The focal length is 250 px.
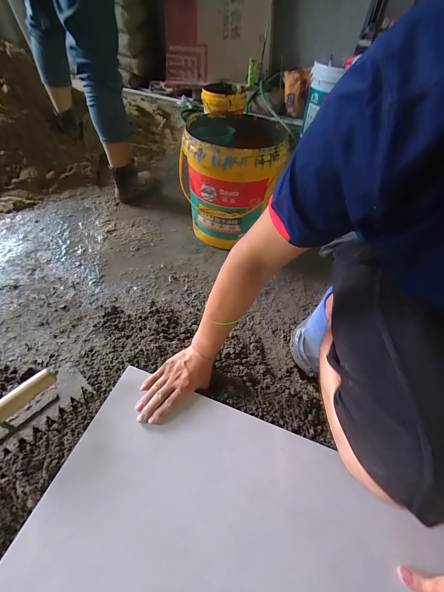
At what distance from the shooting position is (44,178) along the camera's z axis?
3.489 ft

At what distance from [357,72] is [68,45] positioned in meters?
0.94

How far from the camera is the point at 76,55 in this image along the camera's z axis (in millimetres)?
720

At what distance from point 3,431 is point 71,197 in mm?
929

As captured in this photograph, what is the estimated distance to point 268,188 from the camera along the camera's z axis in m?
0.75

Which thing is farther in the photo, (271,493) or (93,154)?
(93,154)

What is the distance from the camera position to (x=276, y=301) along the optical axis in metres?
0.78

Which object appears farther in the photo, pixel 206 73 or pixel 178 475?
pixel 206 73

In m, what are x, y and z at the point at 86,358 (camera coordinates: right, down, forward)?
(-0.317, 0.147, 0.587)

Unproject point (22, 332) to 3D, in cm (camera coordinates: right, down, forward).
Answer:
(-53.3, 9.7, 66.9)

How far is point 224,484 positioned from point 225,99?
1.64 m

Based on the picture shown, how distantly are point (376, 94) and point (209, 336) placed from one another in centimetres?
40.6

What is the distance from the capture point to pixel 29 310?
711 millimetres

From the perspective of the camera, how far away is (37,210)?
39.37 inches

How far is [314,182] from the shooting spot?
24.5 cm

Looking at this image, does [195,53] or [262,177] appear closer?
[262,177]

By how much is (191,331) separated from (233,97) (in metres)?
1.36

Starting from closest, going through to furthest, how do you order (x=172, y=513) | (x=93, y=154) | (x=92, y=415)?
1. (x=172, y=513)
2. (x=92, y=415)
3. (x=93, y=154)

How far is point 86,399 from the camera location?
49.3cm

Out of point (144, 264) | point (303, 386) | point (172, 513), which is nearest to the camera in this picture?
point (172, 513)

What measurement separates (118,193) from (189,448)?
0.96 m

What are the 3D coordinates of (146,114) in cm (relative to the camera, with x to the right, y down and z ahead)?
(-48.2, -116.0, 160.8)

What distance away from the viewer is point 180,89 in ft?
6.68
